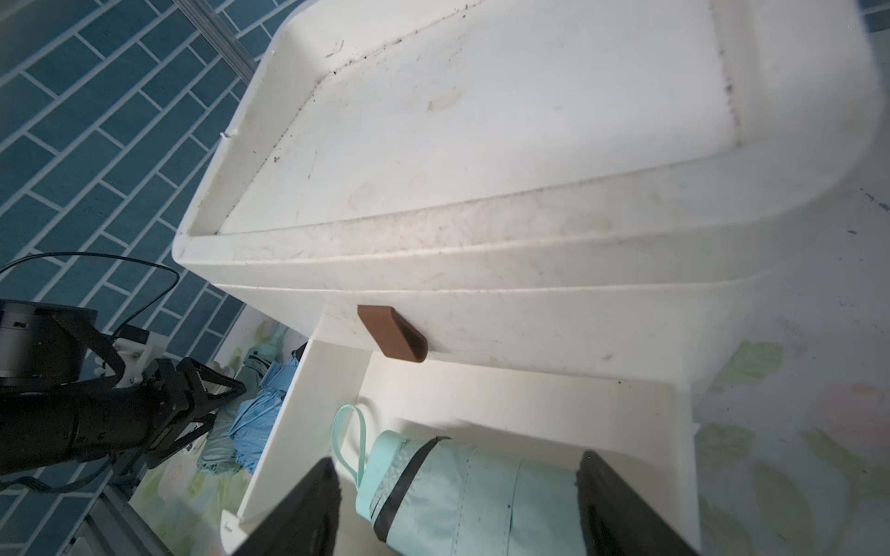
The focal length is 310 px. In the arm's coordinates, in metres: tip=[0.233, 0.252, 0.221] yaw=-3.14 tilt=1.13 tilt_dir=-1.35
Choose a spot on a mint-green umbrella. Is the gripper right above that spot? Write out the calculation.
Mint-green umbrella: pixel (482, 501)
Where the gripper would land: (528, 493)
Error right in the image ≈ -0.026 m
Error up in the image ≈ -0.003 m
Image right, in the arm's axes = (cos(yaw), sin(yaw)) = (cos(-3.14), sin(-3.14)) = (-1.000, -0.002)
Image up, in the arm's axes = (-sin(yaw), cos(yaw)) = (0.002, -1.000)
Move = error right * image right + error up * image up = -0.026 * (-1.000, -0.002) + (-0.003) * (0.002, -1.000) = (0.026, 0.003) m
Goal = tip + move = (0.233, 0.252) + (0.026, 0.003) = (0.259, 0.255) m
Distance to move = sqrt(0.026^2 + 0.003^2) = 0.026 m
Lined up (within 0.02 m)? 0.026 >= 0.02, so no
